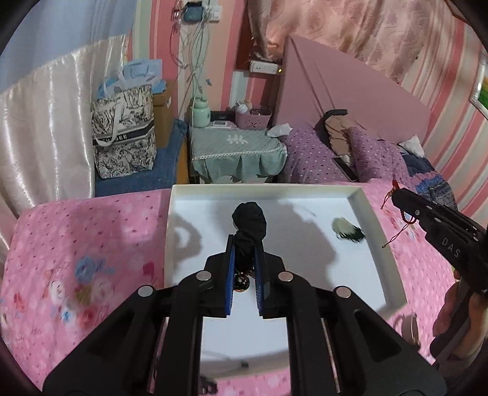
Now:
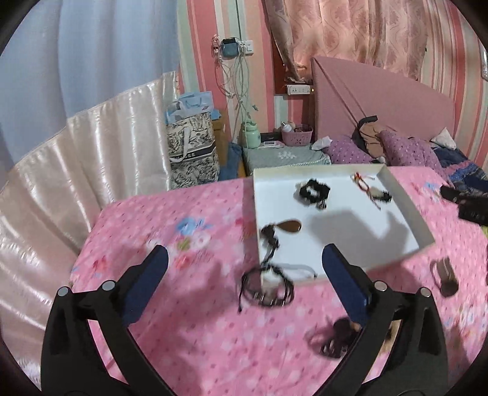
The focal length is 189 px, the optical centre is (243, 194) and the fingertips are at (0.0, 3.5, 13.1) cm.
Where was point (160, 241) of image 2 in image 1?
[61, 285]
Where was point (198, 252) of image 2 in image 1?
[100, 309]
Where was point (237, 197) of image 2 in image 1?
[150, 224]
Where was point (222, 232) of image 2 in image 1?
[127, 283]
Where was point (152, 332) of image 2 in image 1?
out of view
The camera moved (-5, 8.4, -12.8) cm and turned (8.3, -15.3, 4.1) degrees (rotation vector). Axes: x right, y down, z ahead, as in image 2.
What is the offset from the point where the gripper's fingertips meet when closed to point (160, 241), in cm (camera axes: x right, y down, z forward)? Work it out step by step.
Match in image 1: (61, 285)
Lens distortion: too large to triangulate
Depth ~ 31.4 cm
Right of the camera ~ -15.3 cm
Down from the camera ~ 8.5 cm
From the fingertips = (right, down, depth) - fingertips = (-15.3, 8.5, 31.4) - (0.0, 3.5, 13.1) = (-15.3, 5.0, 18.3) cm
Between the fingers? no
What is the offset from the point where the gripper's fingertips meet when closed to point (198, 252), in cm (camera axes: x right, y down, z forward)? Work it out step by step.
Match in image 1: (100, 309)
Lens distortion: too large to triangulate
Depth ~ 29.7 cm
Right of the camera ~ -7.6 cm
Down from the camera ~ 9.7 cm
From the fingertips = (right, down, depth) - fingertips = (-7.6, 9.7, 29.7) - (0.0, 3.5, 13.1) = (-7.6, 6.2, 16.6) cm
Between the fingers? no
